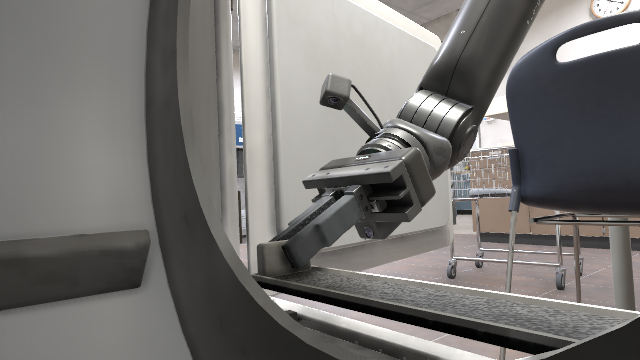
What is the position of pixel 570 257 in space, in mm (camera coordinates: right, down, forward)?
(1763, 546, 2956)

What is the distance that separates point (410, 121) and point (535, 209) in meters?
3.64

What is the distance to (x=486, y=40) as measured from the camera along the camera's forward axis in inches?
16.26

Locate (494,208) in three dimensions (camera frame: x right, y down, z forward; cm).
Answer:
(161.6, 26.4, 388.9)

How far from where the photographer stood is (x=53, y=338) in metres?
0.28

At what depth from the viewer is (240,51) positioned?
50.2 centimetres

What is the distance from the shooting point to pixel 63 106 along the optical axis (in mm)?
352

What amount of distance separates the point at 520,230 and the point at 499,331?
3.95 meters

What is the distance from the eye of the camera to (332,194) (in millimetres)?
368

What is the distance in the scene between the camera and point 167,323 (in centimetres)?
32.8

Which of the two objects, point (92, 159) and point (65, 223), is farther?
point (92, 159)

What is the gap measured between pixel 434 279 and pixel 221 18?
2237 millimetres

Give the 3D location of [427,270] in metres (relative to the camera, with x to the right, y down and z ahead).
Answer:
(0.694, 0.584, 2.712)

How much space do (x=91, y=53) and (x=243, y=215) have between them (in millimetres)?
4769

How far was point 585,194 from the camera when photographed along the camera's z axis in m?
0.87

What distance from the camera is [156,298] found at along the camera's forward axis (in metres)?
0.34

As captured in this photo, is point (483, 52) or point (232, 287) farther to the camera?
point (483, 52)

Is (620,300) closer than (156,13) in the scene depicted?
No

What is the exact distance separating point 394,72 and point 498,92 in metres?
4.21

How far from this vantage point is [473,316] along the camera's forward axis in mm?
186

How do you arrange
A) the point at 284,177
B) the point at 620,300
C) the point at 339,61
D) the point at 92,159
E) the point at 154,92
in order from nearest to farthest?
the point at 92,159 < the point at 154,92 < the point at 284,177 < the point at 339,61 < the point at 620,300

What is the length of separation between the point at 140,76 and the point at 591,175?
856 millimetres

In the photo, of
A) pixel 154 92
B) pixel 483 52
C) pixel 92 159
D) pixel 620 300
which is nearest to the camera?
pixel 92 159
